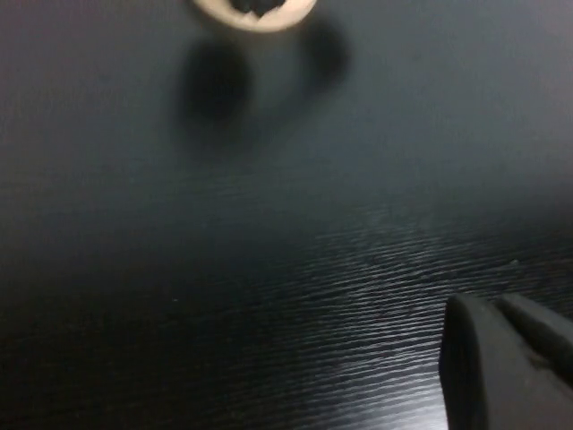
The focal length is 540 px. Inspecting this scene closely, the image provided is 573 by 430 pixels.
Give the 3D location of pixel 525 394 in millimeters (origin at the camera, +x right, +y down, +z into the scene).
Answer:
(32, 24, 74)

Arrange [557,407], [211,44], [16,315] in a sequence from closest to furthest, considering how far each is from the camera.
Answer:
[557,407]
[16,315]
[211,44]

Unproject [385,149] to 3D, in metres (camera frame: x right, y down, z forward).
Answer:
(0.069, -0.051, 0.390)

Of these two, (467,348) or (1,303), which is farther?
(1,303)

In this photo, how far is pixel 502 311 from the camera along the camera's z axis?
0.347ft

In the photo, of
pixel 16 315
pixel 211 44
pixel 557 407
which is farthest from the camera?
pixel 211 44

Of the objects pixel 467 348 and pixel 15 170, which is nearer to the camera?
pixel 467 348

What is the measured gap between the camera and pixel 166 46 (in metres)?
0.405

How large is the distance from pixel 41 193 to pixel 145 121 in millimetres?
82

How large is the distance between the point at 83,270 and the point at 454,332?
0.253 m

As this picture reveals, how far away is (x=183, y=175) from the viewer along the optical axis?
356 millimetres

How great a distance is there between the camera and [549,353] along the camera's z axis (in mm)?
88

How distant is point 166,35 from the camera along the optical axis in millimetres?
411

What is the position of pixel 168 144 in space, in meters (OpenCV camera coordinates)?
(-0.080, -0.051, 0.365)

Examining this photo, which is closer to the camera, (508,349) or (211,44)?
(508,349)

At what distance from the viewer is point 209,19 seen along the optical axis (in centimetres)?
42.3

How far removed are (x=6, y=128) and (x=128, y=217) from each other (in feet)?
0.319

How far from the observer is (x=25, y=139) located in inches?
13.59

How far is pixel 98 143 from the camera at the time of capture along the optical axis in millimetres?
355

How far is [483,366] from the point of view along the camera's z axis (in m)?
0.083

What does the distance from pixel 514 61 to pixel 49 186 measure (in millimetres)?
370

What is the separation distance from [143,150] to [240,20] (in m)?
0.140

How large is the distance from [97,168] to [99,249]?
5.7 centimetres
